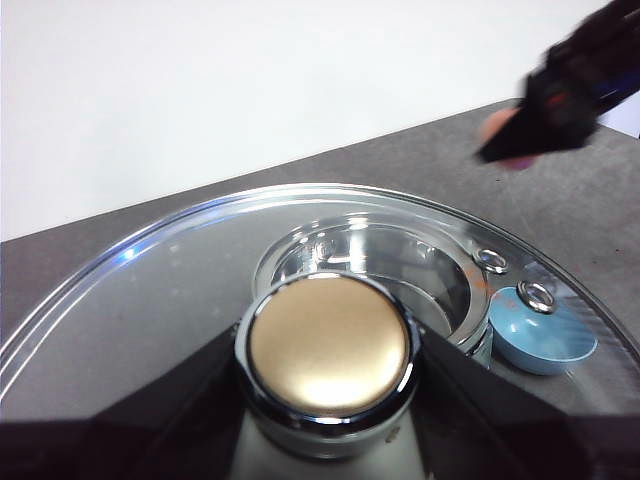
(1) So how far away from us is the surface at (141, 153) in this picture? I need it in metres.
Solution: ~0.801 m
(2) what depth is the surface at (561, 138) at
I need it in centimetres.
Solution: ~32.8 cm
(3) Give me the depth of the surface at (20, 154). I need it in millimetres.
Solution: ~710 mm
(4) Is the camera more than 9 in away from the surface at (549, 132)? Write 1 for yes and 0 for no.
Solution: 1
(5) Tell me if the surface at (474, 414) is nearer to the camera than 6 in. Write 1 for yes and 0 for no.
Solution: 1
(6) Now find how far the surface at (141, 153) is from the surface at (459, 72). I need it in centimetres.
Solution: ~70.4 cm
